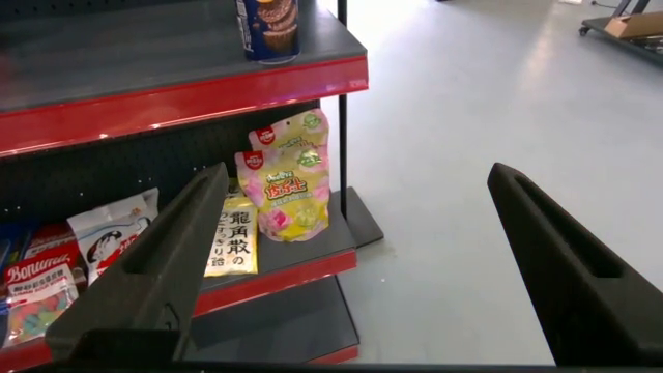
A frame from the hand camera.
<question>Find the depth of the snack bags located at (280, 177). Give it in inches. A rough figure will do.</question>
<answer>25 in</answer>
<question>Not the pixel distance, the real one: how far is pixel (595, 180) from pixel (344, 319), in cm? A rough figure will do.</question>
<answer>141 cm</answer>
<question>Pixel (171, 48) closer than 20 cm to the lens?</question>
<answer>nope</answer>
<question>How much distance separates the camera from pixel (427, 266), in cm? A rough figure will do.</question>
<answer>126 cm</answer>
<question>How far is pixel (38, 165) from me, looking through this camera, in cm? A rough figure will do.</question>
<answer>68 cm</answer>
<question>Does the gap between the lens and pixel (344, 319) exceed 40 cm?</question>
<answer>yep</answer>
